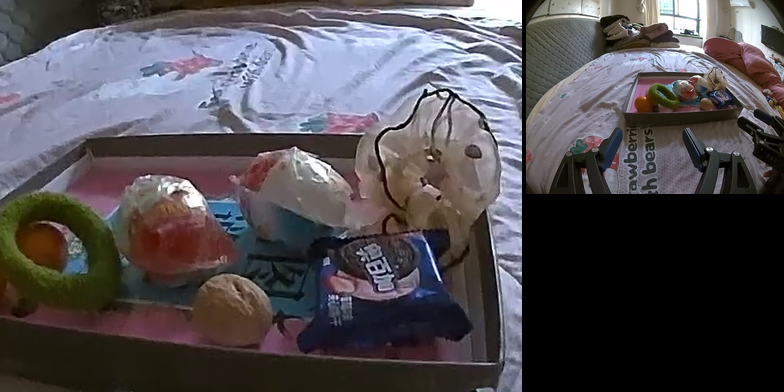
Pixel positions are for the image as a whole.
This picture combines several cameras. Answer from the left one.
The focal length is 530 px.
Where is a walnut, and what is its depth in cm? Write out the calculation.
Position in the image: (233, 309)
Edges: (193, 301), (274, 322)
Apparent size = sqrt((274 - 193)^2 + (322 - 301)^2) = 84 px
True size ≈ 3.5 cm
Distance from the camera = focal length * true size / apparent size = 530 * 3.5 / 84 = 22.1 cm
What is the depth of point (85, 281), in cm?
23.7
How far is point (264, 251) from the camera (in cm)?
29.2
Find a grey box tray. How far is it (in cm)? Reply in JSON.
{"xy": [175, 377], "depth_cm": 19.3}
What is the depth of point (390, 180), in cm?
27.7
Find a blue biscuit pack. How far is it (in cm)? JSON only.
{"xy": [382, 290], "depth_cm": 20.9}
